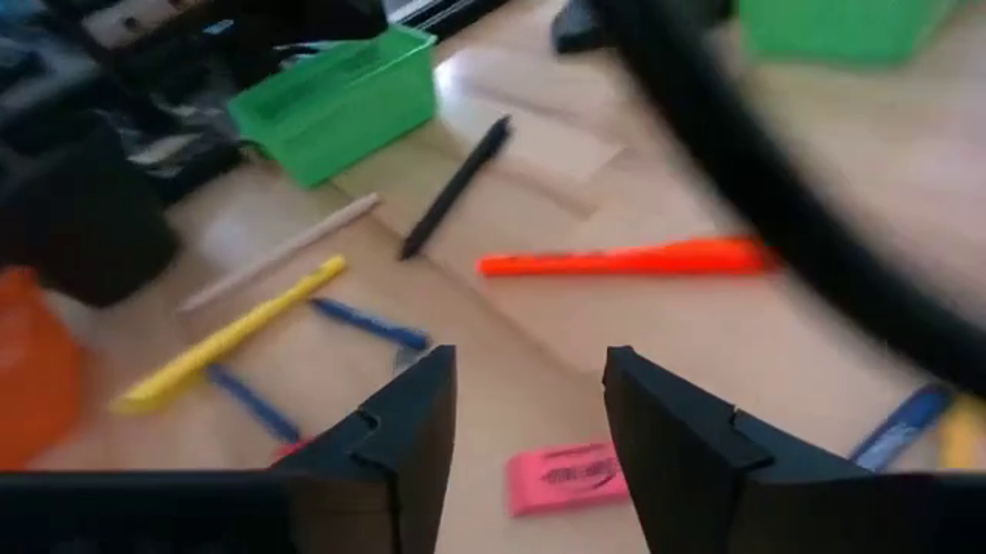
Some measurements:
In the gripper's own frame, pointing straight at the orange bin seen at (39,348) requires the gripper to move down.
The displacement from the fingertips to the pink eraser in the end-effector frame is 0.01 m right, 0.07 m down and 0.04 m forward.
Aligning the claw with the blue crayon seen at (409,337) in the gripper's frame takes 0.05 m left and 0.05 m down.
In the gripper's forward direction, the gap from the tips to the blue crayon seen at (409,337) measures 0.12 m.
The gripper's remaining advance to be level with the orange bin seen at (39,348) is 0.14 m.
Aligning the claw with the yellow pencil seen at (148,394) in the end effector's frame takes 0.19 m left and 0.09 m down.
